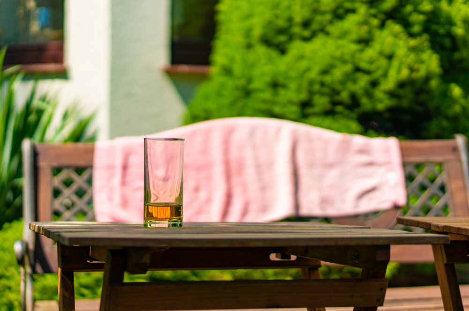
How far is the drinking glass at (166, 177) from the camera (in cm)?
134.8
